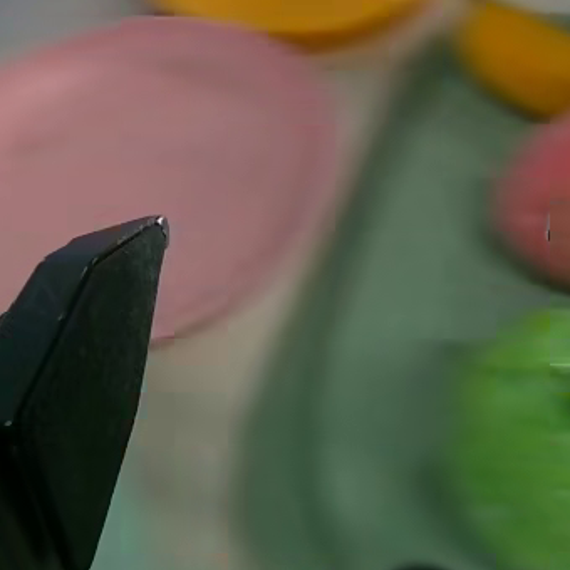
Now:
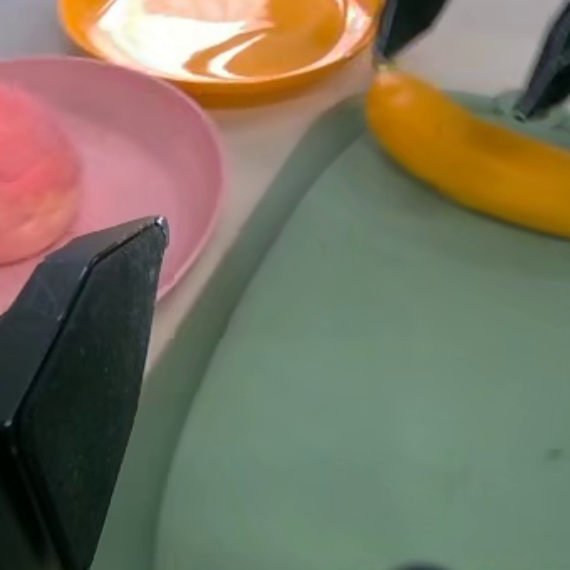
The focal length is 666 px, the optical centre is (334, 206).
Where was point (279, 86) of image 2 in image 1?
[367, 25]
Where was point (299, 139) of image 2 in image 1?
[392, 78]
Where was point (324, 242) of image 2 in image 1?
[430, 179]
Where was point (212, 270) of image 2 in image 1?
[325, 215]
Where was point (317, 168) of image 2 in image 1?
[414, 106]
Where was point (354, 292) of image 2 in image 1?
[465, 227]
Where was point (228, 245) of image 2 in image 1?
[338, 189]
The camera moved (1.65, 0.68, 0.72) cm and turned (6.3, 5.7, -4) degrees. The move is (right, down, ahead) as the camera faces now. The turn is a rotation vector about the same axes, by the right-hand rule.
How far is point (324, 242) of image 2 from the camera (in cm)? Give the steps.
Match in image 1: (430, 179)
Lens distortion: small
With the camera's turn undone = (430, 179) rotated by (-6.3, -5.7, 4) degrees = (362, 257)
Parallax in x = 362 − 324 = 38 px
Pixels from centre = 362 − 334 = 28 px
Depth = (focal length × move right − pixels from centre × move ahead) / parallax = (666 × 1.65 − 28 × 0.72) / 38 = (1098.9 − 20.16) / 38 = 1078.74 / 38 = 28.4 cm
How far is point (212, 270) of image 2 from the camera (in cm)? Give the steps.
Match in image 1: (325, 215)
Lens distortion: small
With the camera's turn undone = (325, 215) rotated by (-6.3, -5.7, 4) degrees = (255, 286)
Parallax in x = 255 − 212 = 43 px
Pixels from centre = 255 − 334 = -79 px
Depth = (focal length × move right − pixels from centre × move ahead) / parallax = (666 × 1.65 − (-79) × 0.72) / 43 = (1098.9 − (-56.88)) / 43 = 1155.78 / 43 = 26.9 cm
